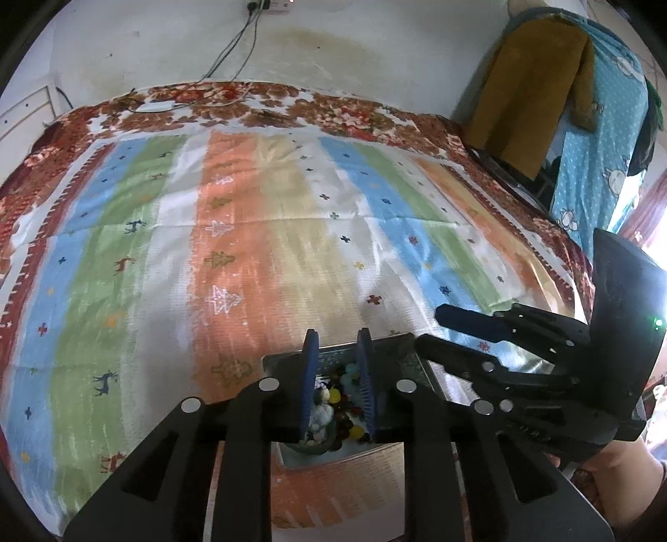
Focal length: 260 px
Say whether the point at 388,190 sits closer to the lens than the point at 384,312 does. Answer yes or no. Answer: No.
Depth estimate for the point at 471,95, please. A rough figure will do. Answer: Around 41 inches.
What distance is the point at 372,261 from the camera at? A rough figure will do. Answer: Around 15 inches.
